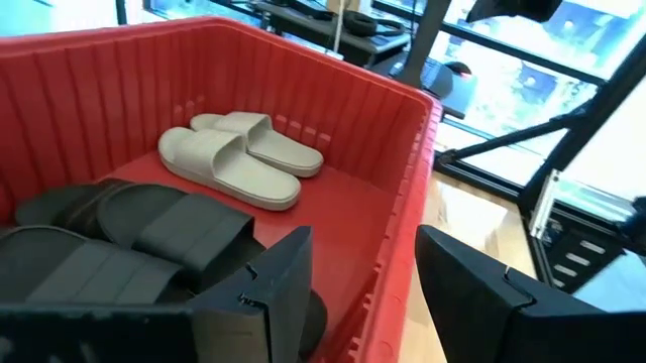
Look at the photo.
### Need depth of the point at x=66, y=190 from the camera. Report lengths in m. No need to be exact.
0.39m

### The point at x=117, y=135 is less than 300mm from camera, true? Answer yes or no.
no

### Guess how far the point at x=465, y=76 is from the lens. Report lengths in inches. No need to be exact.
55in

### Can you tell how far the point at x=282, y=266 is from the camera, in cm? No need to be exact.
8cm

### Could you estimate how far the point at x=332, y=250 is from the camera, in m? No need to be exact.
0.49m

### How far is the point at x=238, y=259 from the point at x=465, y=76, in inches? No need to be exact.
54in

